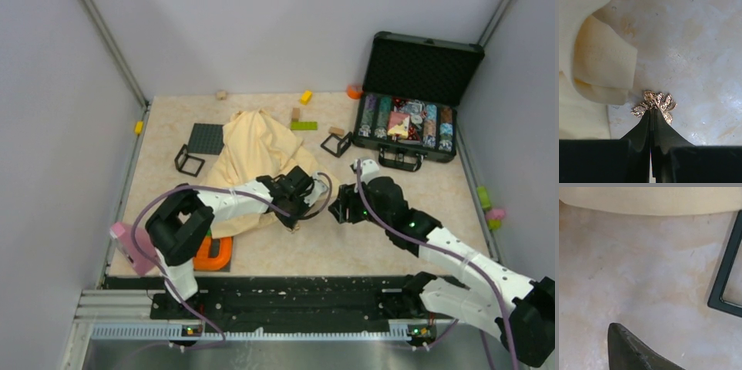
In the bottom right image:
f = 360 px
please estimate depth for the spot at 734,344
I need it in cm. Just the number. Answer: 26.2
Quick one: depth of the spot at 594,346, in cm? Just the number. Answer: 26.8
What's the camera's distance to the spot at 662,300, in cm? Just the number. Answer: 26.8
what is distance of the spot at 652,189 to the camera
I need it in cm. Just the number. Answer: 27.3
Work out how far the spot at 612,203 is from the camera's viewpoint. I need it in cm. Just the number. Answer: 26.7
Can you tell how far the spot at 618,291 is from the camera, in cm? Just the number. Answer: 27.1
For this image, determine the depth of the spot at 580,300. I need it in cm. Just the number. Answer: 27.2
